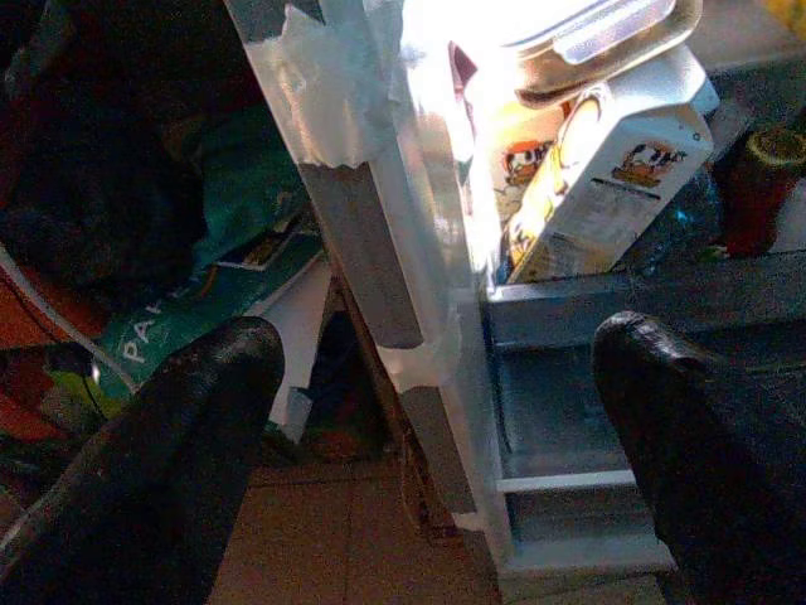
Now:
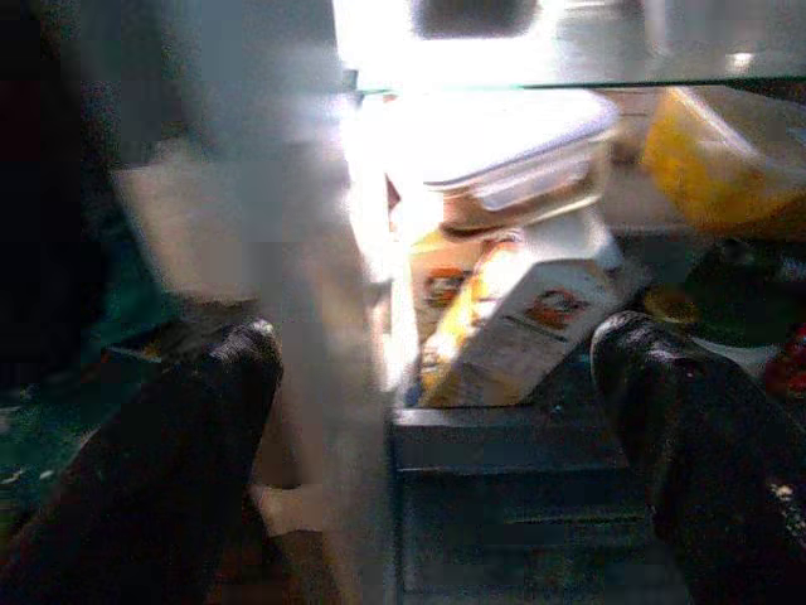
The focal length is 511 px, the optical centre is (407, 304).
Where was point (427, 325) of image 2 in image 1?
[508, 205]
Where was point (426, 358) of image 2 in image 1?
[512, 236]
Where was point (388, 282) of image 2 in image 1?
[469, 163]
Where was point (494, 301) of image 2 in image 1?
[578, 166]
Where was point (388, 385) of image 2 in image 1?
[478, 265]
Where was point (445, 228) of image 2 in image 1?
[523, 94]
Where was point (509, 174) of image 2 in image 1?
[591, 21]
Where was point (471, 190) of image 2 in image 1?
[550, 46]
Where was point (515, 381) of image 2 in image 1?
[605, 247]
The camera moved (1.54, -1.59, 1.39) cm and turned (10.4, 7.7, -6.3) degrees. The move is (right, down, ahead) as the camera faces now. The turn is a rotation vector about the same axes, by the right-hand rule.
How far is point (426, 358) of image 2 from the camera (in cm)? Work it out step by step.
Match in image 1: (512, 236)
Lens distortion: small
With the camera's turn undone = (512, 236) rotated by (-10.4, -7.7, 6.3) degrees = (443, 337)
Shift in y = 337 - 358 = -21 px
Pixels from centre = 337 - 304 = 33 px
Depth = (focal length * move down - pixels from centre * move ahead) / shift = (511 * (-1.59) - 33 * 1.39) / (-21) = (-812.49 - 45.87) / (-21) = -858.36 / (-21) = 40.9 cm
